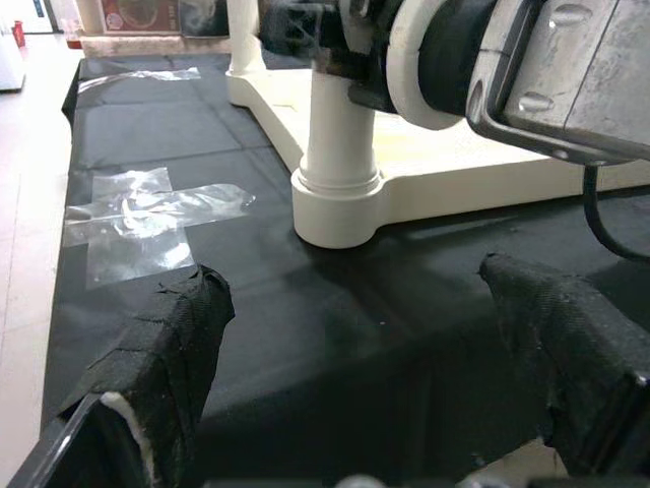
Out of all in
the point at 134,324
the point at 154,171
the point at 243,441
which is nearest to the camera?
the point at 134,324

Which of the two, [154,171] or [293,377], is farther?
[154,171]

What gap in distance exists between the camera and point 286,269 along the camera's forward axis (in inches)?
9.15

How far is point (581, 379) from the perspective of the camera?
6.8 cm

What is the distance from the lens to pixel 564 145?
10.6 cm

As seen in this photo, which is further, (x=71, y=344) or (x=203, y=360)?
(x=71, y=344)

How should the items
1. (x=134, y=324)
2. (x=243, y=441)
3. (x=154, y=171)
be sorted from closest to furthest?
(x=134, y=324) → (x=243, y=441) → (x=154, y=171)

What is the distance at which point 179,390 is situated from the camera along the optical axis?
7.3 cm

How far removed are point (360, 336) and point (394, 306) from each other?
0.092 ft

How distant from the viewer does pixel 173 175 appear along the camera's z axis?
32.3 centimetres

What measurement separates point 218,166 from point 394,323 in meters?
0.21

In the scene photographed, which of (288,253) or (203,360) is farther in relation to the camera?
(288,253)

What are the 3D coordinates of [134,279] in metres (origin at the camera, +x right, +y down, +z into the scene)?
(-0.102, 0.018, 0.219)

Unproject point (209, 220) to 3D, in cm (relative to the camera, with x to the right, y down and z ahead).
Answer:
(-7.7, -1.7, 27.1)

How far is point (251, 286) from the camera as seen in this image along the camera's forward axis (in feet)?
0.72

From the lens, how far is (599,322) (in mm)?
68

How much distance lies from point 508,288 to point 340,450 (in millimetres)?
106

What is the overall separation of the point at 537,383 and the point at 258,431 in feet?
0.37

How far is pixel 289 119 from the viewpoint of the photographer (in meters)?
0.36

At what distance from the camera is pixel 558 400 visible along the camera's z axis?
0.07m

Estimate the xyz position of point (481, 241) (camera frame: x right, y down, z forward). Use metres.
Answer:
(0.101, -0.003, 0.270)

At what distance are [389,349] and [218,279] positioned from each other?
0.386ft

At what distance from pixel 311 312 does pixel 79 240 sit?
151 mm
